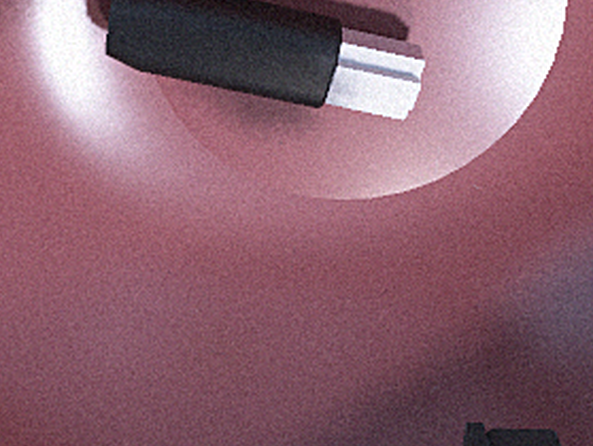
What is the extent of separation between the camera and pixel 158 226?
0.173m

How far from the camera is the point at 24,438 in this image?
0.157 m

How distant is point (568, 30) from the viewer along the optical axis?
15.5 centimetres

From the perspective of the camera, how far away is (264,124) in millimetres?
165

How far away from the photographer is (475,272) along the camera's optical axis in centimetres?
17.9

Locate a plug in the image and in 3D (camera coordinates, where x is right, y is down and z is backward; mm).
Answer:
[258, 47], at (-6, -29, -143)

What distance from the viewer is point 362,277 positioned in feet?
0.598

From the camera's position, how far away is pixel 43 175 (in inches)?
6.30

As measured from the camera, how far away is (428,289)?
18.1 centimetres

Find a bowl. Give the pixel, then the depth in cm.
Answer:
[277, 279], 18.1 cm
